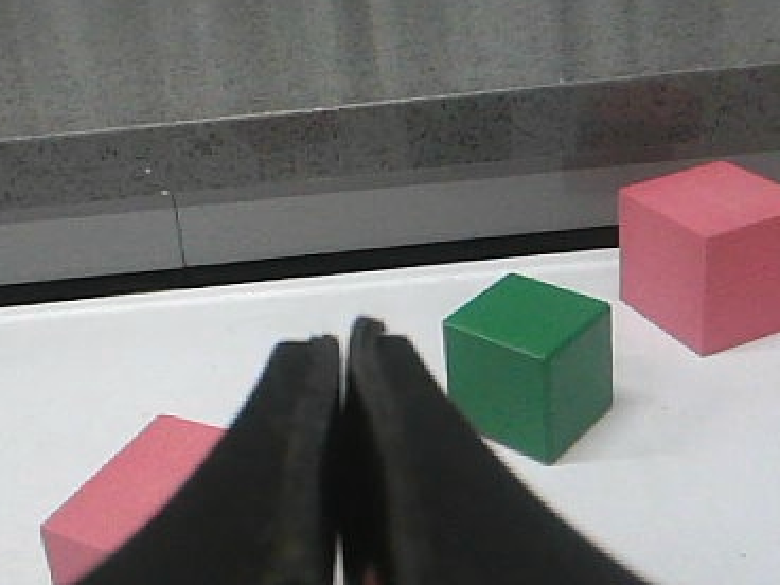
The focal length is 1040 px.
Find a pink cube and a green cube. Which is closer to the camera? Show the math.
Pink cube: at (717, 238), depth ~ 44.1 cm
Green cube: at (530, 344), depth ~ 39.7 cm
Compare the depths: 39.7 < 44.1
Closer: green cube
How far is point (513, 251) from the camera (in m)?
0.572
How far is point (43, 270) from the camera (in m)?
0.578
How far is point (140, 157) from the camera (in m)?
0.539
